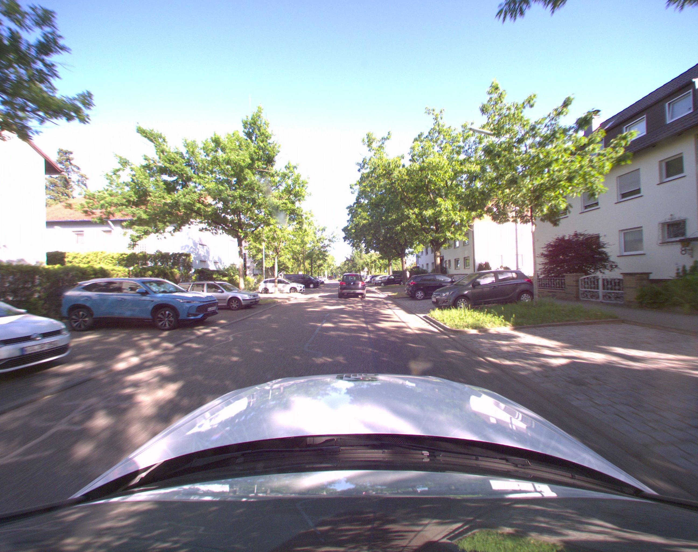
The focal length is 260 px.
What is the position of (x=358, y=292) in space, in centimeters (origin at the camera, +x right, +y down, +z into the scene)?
(29, 112, 1645)

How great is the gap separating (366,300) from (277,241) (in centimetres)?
1117

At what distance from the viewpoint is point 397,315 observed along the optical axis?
9841 millimetres

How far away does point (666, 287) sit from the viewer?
7298 mm

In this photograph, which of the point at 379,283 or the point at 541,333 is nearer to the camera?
the point at 541,333

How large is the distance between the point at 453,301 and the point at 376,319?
334 cm

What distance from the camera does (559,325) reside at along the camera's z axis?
6.63m

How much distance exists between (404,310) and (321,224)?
35387mm

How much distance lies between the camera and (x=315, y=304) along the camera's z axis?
14.1 m

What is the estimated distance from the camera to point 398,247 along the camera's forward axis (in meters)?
31.2

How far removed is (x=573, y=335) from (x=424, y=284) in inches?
372

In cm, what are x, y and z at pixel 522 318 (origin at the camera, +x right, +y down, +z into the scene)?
(455, 118, 705)

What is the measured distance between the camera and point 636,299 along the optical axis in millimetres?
8158

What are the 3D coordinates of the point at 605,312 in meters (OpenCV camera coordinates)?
(6.91, 1.02, 7.17)

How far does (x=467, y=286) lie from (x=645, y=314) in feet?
15.2

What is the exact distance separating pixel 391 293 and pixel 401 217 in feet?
18.3

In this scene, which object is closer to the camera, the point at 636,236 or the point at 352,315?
the point at 352,315

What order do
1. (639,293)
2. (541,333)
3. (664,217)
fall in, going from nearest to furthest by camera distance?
1. (541,333)
2. (639,293)
3. (664,217)

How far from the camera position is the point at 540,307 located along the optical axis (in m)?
7.67

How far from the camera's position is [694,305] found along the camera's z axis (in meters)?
6.77

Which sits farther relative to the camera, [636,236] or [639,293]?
[636,236]

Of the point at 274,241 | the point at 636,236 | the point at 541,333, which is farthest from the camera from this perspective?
the point at 274,241

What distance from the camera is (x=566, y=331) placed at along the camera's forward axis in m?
6.09
